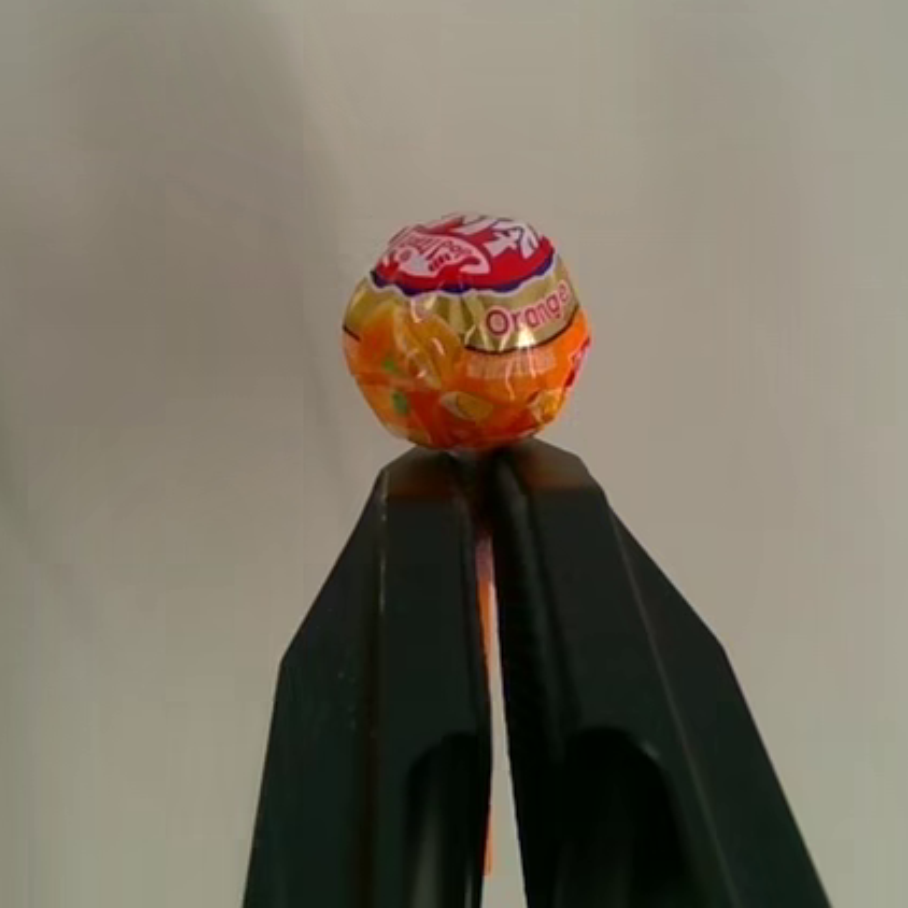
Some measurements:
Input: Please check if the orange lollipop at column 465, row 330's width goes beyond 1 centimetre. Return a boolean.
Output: True
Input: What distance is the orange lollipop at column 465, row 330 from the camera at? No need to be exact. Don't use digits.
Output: Nine centimetres.
